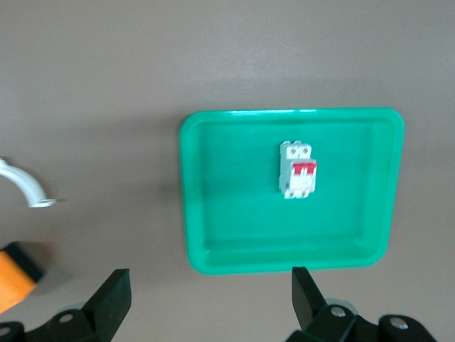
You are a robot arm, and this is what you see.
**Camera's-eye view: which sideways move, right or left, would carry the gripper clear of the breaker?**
Left.

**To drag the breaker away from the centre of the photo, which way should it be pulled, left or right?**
Right.

